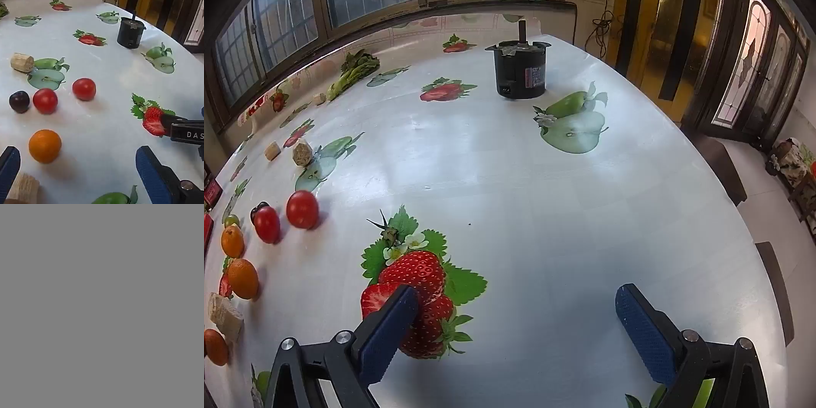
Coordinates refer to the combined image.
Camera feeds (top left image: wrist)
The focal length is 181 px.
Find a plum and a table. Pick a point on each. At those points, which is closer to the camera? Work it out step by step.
Plum: at (19, 101), depth ≈ 22.1 cm
Table: at (101, 89), depth ≈ 26.7 cm
Compare the depths: 22.1 < 26.7
Closer to the camera: plum
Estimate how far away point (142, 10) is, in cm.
124.9
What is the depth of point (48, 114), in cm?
23.1
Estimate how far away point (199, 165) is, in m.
0.186
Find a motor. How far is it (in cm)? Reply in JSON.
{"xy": [130, 33], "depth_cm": 34.4}
